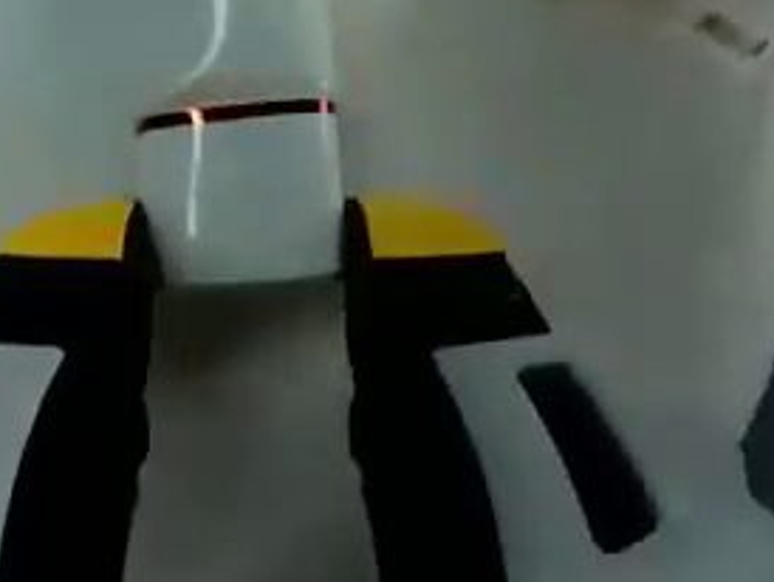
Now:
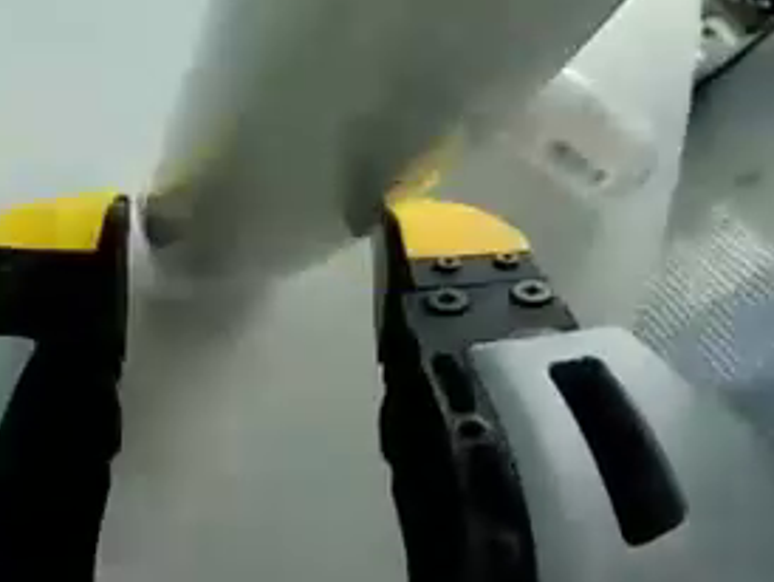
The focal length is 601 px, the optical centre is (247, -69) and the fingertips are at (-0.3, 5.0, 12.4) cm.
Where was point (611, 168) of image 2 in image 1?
[770, 34]
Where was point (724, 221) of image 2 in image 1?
out of view
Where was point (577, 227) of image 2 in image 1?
[744, 107]
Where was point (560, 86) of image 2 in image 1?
out of view
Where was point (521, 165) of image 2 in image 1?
[672, 46]
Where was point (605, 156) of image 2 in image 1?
[761, 22]
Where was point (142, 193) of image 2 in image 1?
[189, 170]
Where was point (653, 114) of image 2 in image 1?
out of view
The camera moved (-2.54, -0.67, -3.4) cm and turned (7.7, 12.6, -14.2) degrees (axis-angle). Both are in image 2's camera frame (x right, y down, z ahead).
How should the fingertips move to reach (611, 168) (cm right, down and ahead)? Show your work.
Match in image 1: (770, 34)
Lens distortion: too large to triangulate
Estimated depth ≈ 18.2 cm
Right of the camera ≈ 13.6 cm
Down from the camera ≈ 8.8 cm
Offset = (right, down, depth) - fingertips = (13.6, 8.8, 18.2) - (-0.3, 5.0, 12.4) = (13.9, 3.8, 5.8) cm
Would the fingertips close on that exact spot? no
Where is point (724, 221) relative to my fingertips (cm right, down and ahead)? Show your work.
Match in image 1: out of view, so can't triangulate
Estimated depth ≈ 17.5 cm
Right of the camera ≈ 20.7 cm
Down from the camera ≈ 12.6 cm
Offset = (right, down, depth) - fingertips = (20.7, 12.6, 17.5) - (-0.3, 5.0, 12.4) = (21.0, 7.6, 5.1) cm
Would the fingertips close on that exact spot? no
